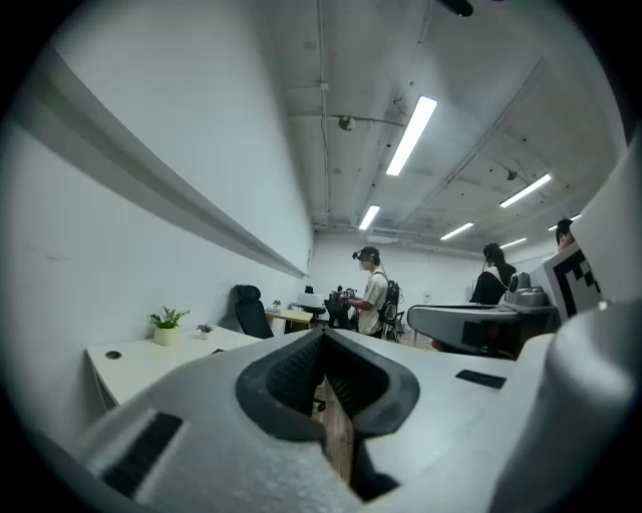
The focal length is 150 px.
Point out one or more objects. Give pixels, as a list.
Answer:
- table (150, 362)
- potted plant (166, 326)

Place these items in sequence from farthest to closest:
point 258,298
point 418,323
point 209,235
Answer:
point 258,298 > point 209,235 > point 418,323

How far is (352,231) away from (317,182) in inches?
103.82

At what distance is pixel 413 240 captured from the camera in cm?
459.1

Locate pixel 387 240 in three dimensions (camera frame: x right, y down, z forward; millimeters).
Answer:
(2230, -445, 4721)

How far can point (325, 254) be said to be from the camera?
519.5 cm

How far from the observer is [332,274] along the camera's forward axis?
196.66 inches

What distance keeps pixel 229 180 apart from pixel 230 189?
57 millimetres

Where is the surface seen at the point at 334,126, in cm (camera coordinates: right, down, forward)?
(20.6, -183.0, 177.1)

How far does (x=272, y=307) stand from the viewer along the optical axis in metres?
2.04

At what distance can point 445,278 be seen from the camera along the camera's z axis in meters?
4.54

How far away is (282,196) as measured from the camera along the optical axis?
5.950 ft

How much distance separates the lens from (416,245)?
4629mm

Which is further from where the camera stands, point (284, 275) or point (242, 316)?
point (284, 275)

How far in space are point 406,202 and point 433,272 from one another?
295.2 centimetres

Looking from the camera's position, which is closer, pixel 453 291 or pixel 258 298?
pixel 258 298

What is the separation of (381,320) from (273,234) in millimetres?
1457

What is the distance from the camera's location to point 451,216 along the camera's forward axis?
355.5 centimetres
